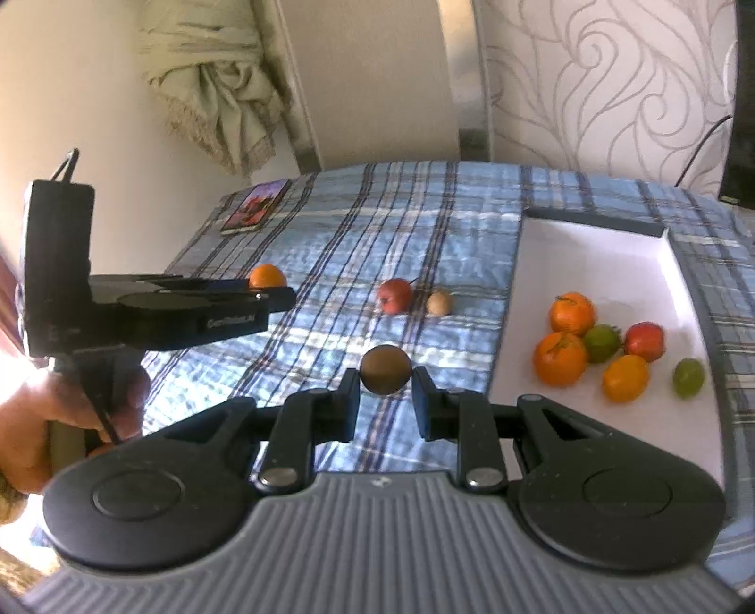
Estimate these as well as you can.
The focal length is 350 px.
Suppose the lens is sharp at the distance of the brown kiwi-like fruit at (386, 365). Is the oval orange fruit at (559, 359) blurry from being in front of the focus or behind the focus?
A. in front of the focus
B. behind the focus
Answer: B
If air were blown at the white-floored tray at (630, 274) from the outside inward toward the photo's middle, which way would the white-floored tray at (630, 274) be pushed, left or right?
A. left
B. right
Answer: A
Moving a pointer leftward across the image, is the oval orange fruit at (559, 359) reached after the red apple at (394, 293)?
A. yes
B. no
Answer: B
If two balls were rolled at equal speed straight from the camera, one to the oval orange fruit at (559, 359) and one to the red apple at (394, 293), which object would be hit first, the red apple at (394, 293) or the oval orange fruit at (559, 359)?
A. the red apple
B. the oval orange fruit
Answer: B
Which direction, right or left, should a viewer glance to move from the oval orange fruit at (559, 359) over to the brown kiwi-like fruit at (386, 365) in this picture?
A. right
B. left
Answer: B
To bring the white-floored tray at (630, 274) to the middle of the view, should the image content be dragged right or left?
A. right
B. left
Answer: B
